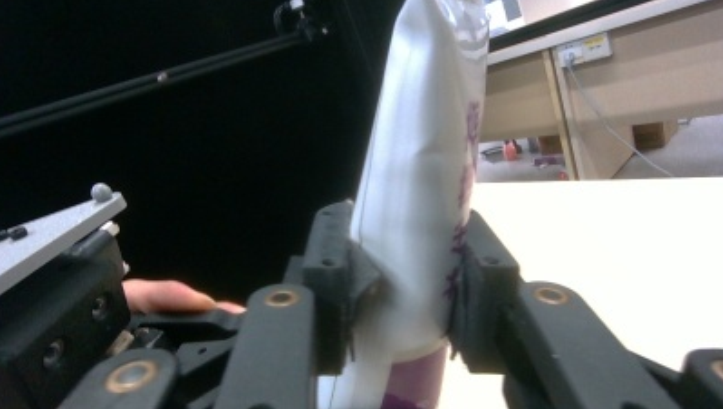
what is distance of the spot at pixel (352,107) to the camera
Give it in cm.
143.7 centimetres
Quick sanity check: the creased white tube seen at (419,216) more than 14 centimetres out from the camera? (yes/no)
no
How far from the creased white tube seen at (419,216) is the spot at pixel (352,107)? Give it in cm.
140.7 centimetres
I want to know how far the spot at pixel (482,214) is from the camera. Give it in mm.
494 millimetres
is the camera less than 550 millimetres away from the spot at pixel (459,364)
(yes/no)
yes
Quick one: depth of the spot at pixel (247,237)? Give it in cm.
116.2 centimetres
